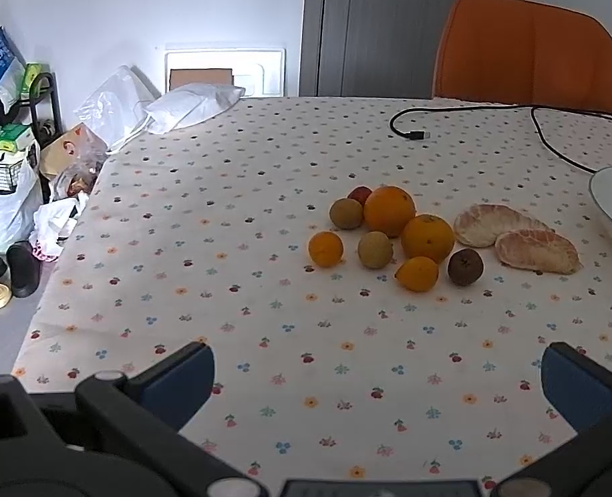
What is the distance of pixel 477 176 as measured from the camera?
497 millimetres

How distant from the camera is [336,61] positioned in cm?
184.3

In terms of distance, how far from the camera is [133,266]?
0.36 m

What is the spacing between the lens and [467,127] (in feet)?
2.05

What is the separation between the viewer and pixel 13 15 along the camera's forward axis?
1.58 meters

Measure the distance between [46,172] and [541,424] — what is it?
71.51 inches

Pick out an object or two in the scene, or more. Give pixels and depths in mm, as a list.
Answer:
- dark red fruit (465, 267): 341 mm
- desk (253, 317): 321 mm

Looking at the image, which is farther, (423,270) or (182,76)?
(182,76)

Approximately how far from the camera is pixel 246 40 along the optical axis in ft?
5.84

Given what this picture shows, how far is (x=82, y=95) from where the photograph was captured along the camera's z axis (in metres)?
1.82

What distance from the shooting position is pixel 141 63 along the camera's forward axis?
5.841ft

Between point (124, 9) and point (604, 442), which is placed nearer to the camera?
point (604, 442)

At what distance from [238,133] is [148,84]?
4.633 ft

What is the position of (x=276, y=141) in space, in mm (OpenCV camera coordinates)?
(-35, -121, 558)

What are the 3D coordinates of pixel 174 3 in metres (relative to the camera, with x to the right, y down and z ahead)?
(-0.525, -0.905, 1.665)

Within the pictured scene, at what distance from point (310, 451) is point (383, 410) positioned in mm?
48

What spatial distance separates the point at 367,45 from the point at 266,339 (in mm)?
1746

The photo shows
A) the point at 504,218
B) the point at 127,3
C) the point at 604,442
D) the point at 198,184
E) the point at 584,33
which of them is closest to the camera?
the point at 604,442
